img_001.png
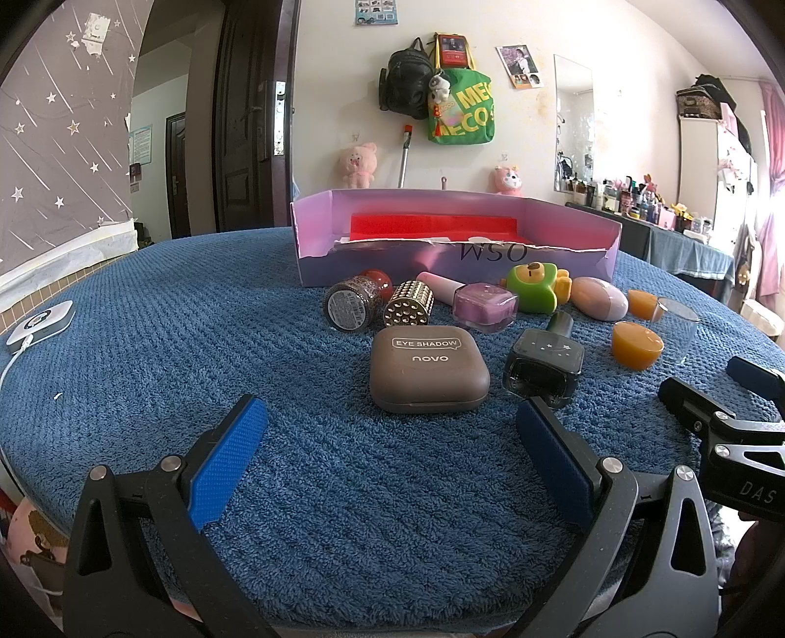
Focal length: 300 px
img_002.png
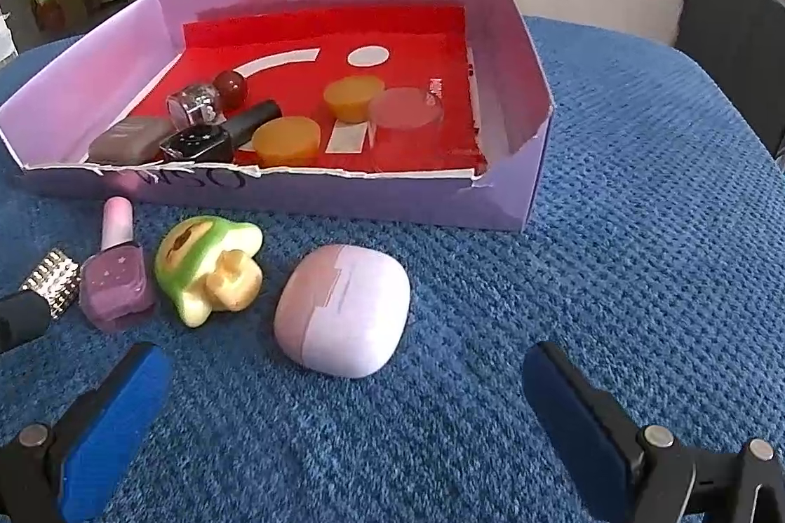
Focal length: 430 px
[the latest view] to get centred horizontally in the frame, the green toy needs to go right.
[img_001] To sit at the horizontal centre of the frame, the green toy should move left.
